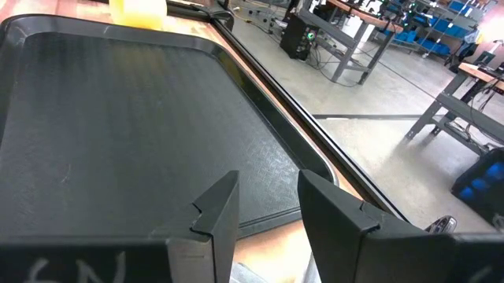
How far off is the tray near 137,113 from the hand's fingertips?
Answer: About 27.1 centimeters from the tray near 137,113.
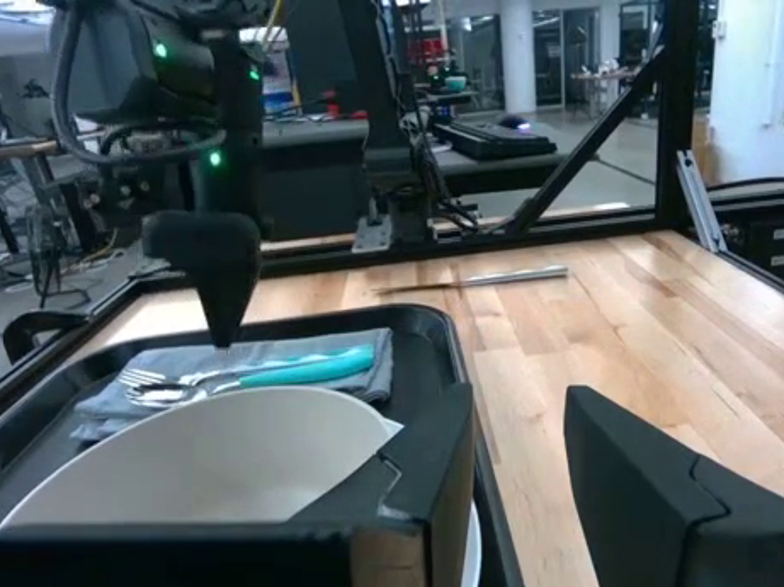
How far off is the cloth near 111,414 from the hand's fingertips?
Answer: About 43.5 centimeters from the cloth near 111,414.
